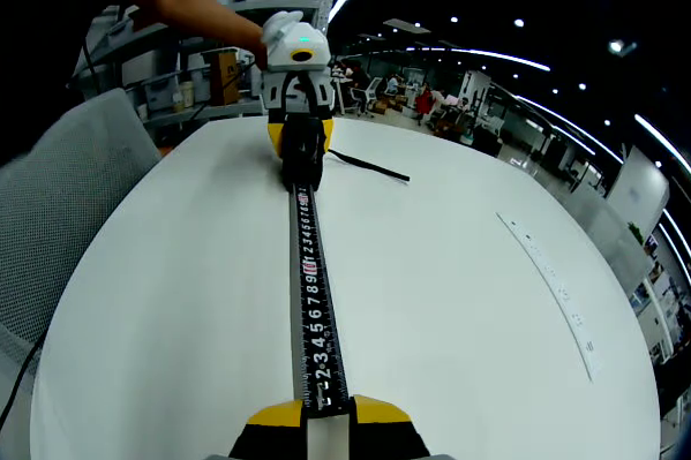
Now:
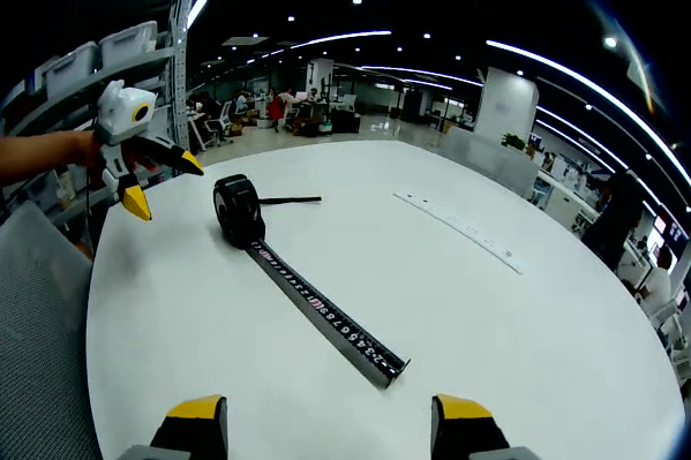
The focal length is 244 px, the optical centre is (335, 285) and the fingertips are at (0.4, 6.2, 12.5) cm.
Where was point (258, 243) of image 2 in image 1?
[306, 188]
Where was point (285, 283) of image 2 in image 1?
[296, 231]
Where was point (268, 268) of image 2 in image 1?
[294, 211]
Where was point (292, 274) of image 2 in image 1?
[313, 227]
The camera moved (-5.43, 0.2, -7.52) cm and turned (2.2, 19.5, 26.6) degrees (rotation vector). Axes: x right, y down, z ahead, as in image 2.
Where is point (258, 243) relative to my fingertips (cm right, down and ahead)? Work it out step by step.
In image 1: (306, 188)
Lens distortion: small
With the camera's turn undone = (306, 188) rotated by (-2.2, -19.5, -26.6) degrees = (173, 232)
Disparity in x = 173 − 258 = -85 px
Pixels from centre = 173 − 335 = -162 px
Depth = (focal length × move right − pixels from centre × move ahead) / disparity = (244 × (-5.43) − (-162) × (-7.52)) / (-85) = (-1324.92 − 1218.24) / (-85) = -2543.16 / (-85) = 29.9 cm
Right of the camera ≈ -9.8 cm
Down from the camera ≈ -5.4 cm
Offset = (right, down, depth) − fingertips = (-9.8, -5.4, 29.9) − (0.4, 6.2, 12.5) = (-10.2, -11.6, 17.4) cm
Between the fingers? no
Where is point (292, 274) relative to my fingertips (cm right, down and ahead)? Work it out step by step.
In image 1: (313, 227)
Lens distortion: small
With the camera's turn undone = (313, 227) rotated by (-2.2, -19.5, -26.6) degrees = (201, 269)
Disparity in x = 201 − 292 = -91 px
Pixels from centre = 201 − 335 = -134 px
Depth = (focal length × move right − pixels from centre × move ahead) / disparity = (244 × (-5.43) − (-134) × (-7.52)) / (-91) = (-1324.92 − 1007.68) / (-91) = -2332.6 / (-91) = 25.6 cm
Right of the camera = (x − centre x) × depth / focal length = (292 − 335) × 25.6 / 244 = -4.5 cm
Down from the camera = (y − centre y) × depth / focal length = (274 − 285) × 25.6 / 244 = -1.2 cm
Offset = (right, down, depth) − fingertips = (-4.5, -1.2, 25.6) − (0.4, 6.2, 12.5) = (-4.9, -7.4, 13.1) cm
Between the fingers? no
